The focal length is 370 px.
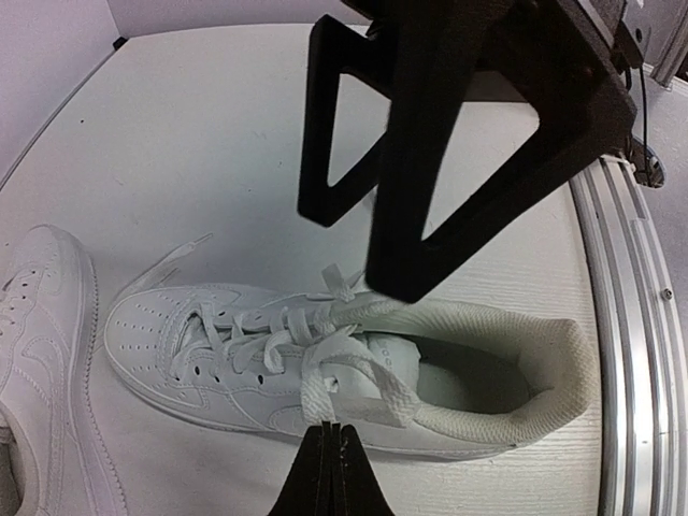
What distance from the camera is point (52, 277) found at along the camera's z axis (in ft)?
0.718

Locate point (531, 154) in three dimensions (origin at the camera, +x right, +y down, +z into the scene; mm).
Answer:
(46, -23, 75)

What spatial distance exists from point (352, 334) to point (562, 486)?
0.201 meters

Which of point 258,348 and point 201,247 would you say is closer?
point 258,348

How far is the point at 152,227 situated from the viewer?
0.309 m

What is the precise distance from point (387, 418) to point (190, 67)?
1.719 feet

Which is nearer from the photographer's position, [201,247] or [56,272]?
[56,272]

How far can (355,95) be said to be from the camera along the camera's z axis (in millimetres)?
397

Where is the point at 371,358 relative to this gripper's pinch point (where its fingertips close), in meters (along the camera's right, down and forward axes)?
(0.013, -0.013, 0.036)

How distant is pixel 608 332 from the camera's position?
0.230 m

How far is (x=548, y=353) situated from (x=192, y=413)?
18.6 centimetres

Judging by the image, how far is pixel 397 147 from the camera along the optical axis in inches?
2.57

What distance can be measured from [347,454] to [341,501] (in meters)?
0.015

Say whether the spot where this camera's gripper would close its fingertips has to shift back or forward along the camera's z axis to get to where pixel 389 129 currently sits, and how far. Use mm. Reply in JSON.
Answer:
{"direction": "back", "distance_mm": 27}

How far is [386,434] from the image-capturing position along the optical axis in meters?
0.135

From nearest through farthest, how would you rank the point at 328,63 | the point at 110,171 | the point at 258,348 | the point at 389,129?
the point at 389,129 → the point at 328,63 → the point at 258,348 → the point at 110,171

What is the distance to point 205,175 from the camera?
1.114 feet

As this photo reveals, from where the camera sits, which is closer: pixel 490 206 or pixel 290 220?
pixel 490 206

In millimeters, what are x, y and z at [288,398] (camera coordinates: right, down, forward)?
(-20, 63, 148)

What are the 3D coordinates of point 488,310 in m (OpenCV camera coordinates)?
(0.074, 0.029, 0.165)

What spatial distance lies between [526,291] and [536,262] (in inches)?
1.23

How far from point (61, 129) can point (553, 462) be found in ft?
2.232

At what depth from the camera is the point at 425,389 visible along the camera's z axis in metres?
0.218

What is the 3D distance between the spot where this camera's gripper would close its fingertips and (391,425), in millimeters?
46

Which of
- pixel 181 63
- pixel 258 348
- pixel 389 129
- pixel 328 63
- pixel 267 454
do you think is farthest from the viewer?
pixel 181 63

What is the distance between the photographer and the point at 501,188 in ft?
0.250

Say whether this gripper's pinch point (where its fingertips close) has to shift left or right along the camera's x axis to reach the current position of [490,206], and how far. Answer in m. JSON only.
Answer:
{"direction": "right", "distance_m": 0.034}
